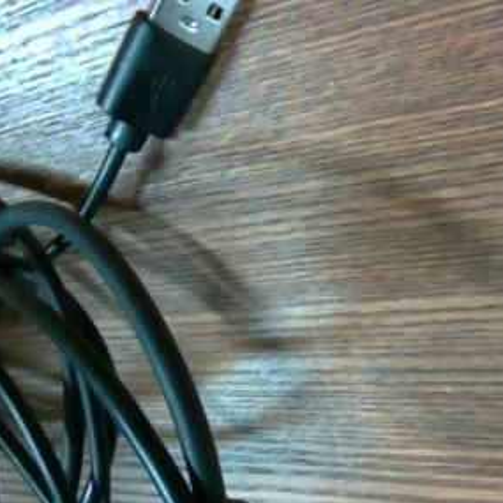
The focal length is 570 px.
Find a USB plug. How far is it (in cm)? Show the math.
Location: (163, 60)
Edges: (121, 49), (199, 84)
Apparent span = sqrt((199 - 121)^2 + (84 - 49)^2) = 85 px
Actual span: about 1.5 cm
Distance = focal length * actual span / apparent span = 570 * 1.5 / 85 = 10.1 cm
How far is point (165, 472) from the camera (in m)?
0.081
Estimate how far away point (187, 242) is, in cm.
12.1
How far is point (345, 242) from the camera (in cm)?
10.8
